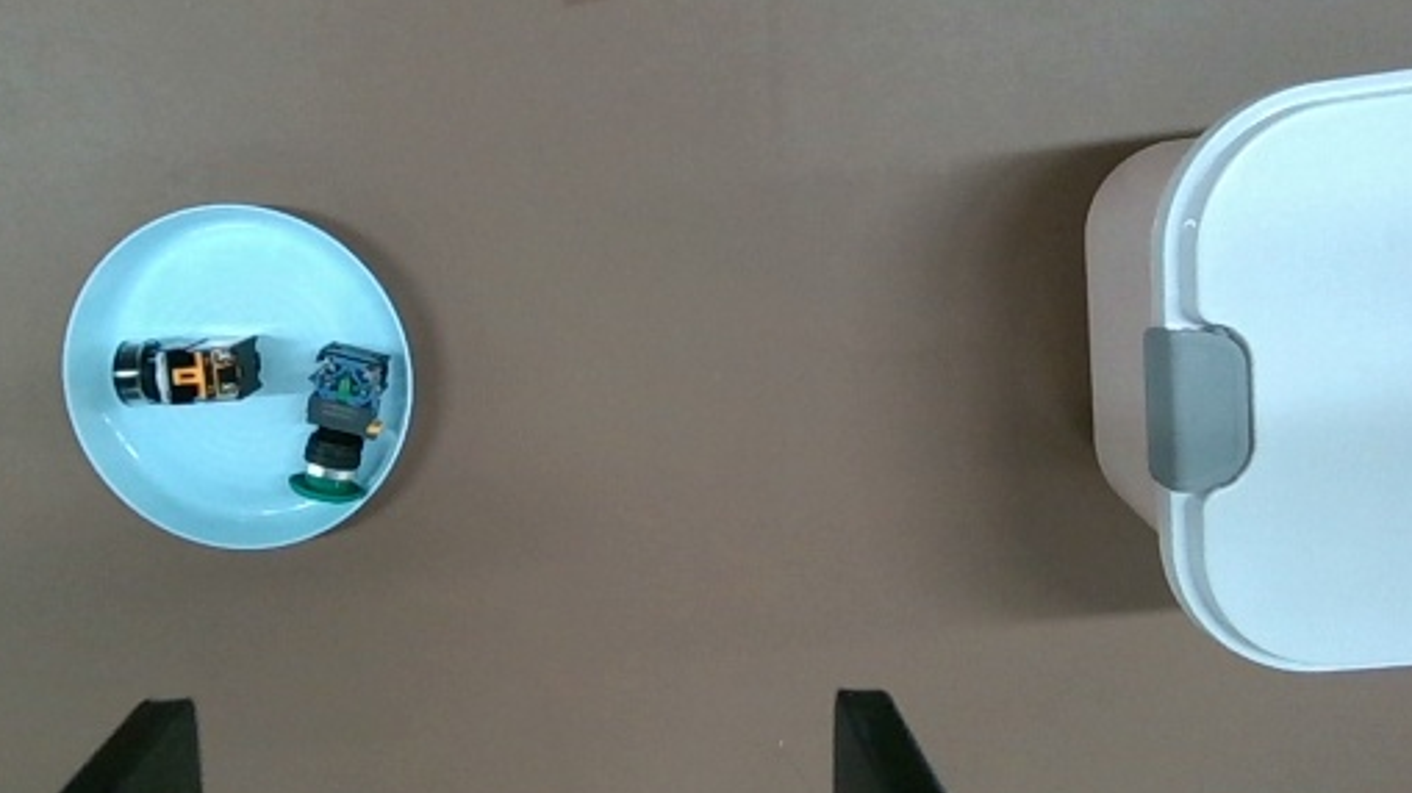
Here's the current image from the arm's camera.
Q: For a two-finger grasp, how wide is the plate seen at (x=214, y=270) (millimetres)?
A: 184 millimetres
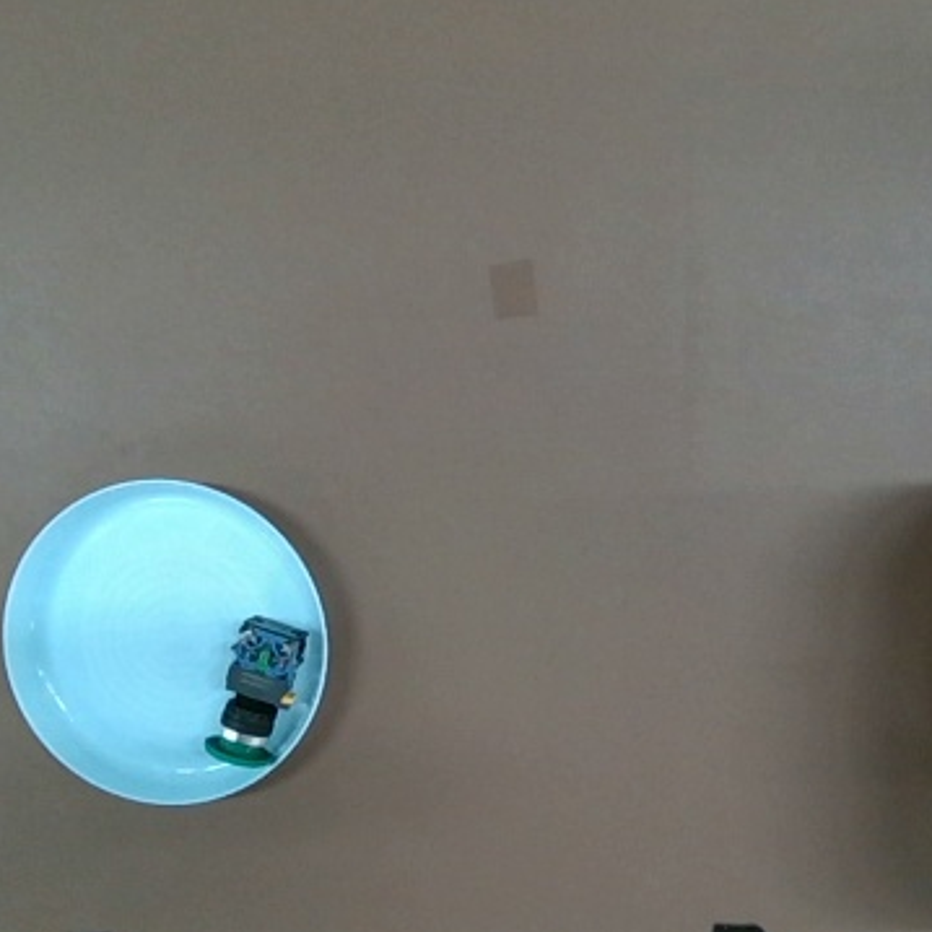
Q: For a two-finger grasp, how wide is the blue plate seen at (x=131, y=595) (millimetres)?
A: 181 millimetres
